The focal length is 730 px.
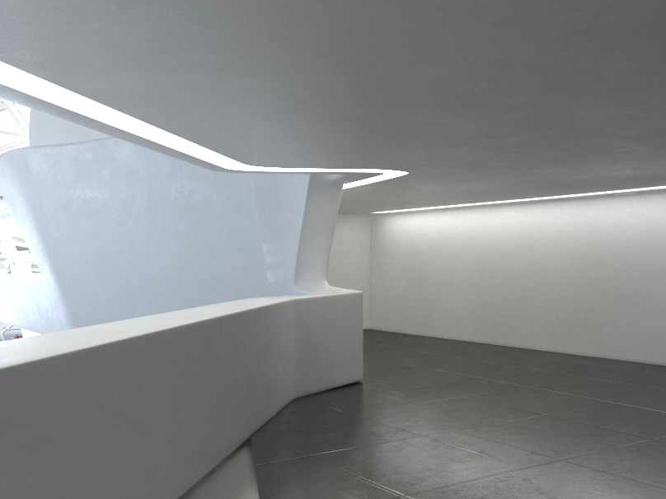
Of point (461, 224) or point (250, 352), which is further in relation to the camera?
point (461, 224)

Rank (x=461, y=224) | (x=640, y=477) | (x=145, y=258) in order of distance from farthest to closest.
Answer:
1. (x=461, y=224)
2. (x=145, y=258)
3. (x=640, y=477)

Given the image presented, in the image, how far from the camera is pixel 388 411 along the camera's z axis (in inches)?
440

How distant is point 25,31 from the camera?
4740mm

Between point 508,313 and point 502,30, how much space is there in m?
15.4

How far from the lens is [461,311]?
21098 mm

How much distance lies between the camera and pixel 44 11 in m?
4.39

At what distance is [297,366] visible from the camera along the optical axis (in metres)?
12.3

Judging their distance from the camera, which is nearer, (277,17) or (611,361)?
(277,17)

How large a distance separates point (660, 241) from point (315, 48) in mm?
13183

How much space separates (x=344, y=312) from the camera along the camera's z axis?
13.4 m

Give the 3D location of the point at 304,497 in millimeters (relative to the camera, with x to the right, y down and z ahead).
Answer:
(-276, 2416, 7095)

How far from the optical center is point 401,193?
1711 cm

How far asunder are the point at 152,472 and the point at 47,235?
17.1m

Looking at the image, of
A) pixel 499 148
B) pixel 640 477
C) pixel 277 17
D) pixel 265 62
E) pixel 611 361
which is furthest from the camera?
pixel 611 361

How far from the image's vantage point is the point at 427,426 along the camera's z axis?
33.2 feet

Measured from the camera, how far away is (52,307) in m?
22.8

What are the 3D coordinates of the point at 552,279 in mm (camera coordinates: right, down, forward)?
(5567, 763, 18493)

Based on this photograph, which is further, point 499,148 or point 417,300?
point 417,300

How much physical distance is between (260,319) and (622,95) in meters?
5.43

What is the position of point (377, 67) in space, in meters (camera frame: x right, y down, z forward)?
(0.36, -1.45, 5.82)

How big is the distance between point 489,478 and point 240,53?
509 centimetres

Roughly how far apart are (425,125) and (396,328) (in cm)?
1556
